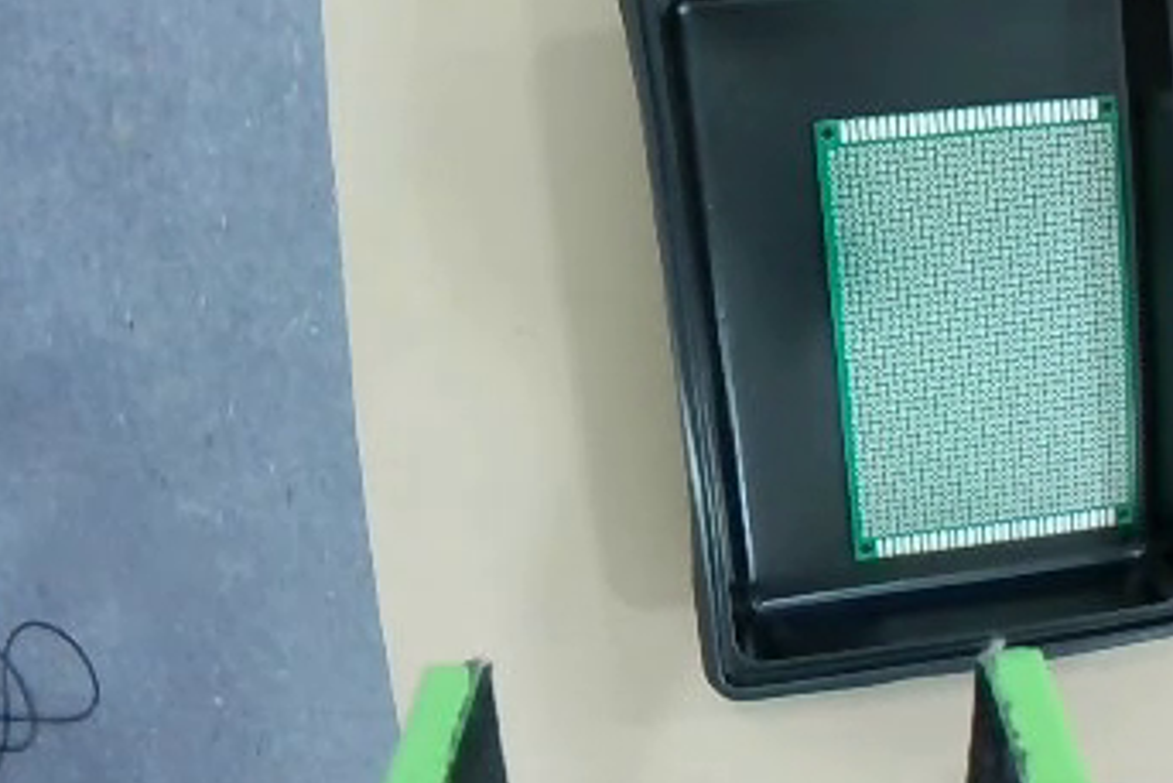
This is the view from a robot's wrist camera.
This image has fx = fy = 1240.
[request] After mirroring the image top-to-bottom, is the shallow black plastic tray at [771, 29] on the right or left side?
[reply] Right.
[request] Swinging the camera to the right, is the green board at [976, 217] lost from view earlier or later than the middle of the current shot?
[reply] Later.
